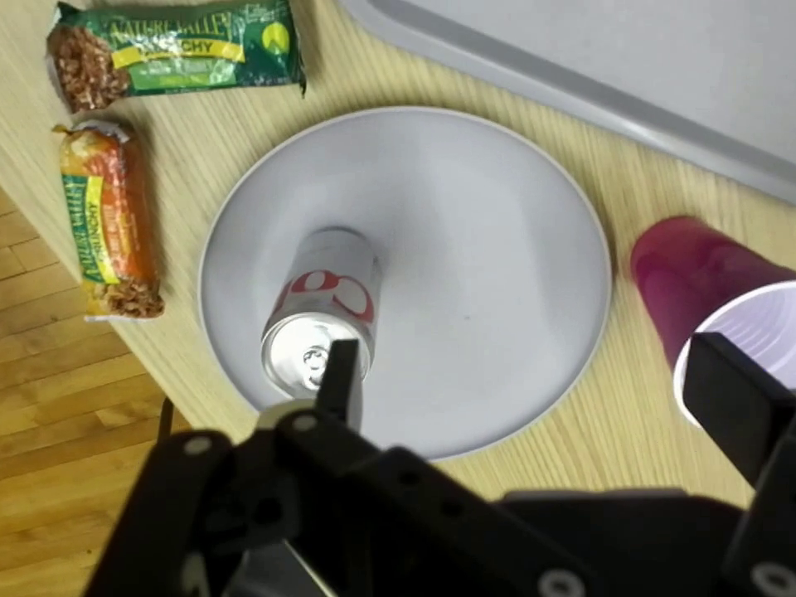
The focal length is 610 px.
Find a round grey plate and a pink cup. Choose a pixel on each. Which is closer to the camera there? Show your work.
Round grey plate: at (488, 314), depth: about 40.9 cm
Pink cup: at (690, 274), depth: about 31.8 cm
Depths: 31.8 < 40.9
Closer to the camera: pink cup
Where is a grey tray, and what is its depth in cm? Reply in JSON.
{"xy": [703, 75], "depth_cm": 33.5}
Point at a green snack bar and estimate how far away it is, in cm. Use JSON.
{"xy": [190, 53], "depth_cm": 30.3}
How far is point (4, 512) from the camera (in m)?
1.59
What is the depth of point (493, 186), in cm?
36.2
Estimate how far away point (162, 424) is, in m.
1.24
